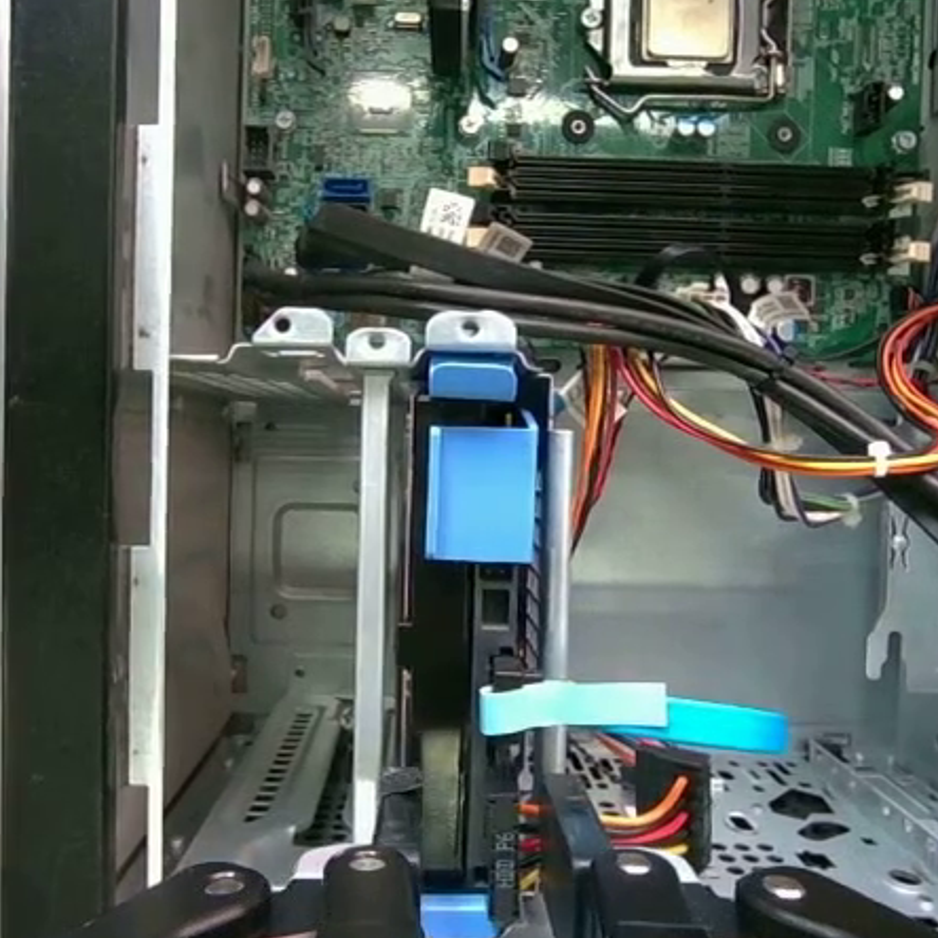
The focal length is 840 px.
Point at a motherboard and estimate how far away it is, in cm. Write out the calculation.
Pixel: (598, 113)
Opposite edges: (244, 157), (922, 157)
Apparent size = 922 - 244 = 678 px
Actual size ~ 24.3 cm
Depth = focal length * actual size / apparent size = 840 * 24.3 / 678 = 30.1 cm
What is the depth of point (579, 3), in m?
0.298
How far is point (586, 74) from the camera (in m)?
0.297
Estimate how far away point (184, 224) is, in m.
0.239
